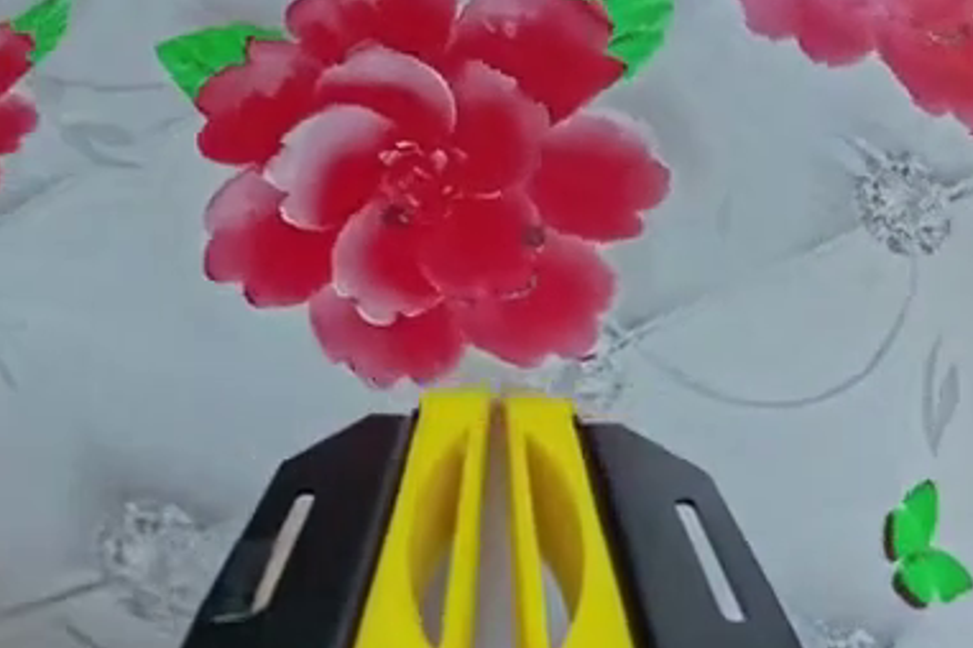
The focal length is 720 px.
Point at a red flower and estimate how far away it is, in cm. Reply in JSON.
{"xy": [427, 177], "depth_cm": 22.6}
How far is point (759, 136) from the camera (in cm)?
23.0
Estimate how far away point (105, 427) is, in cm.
21.1
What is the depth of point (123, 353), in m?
0.21
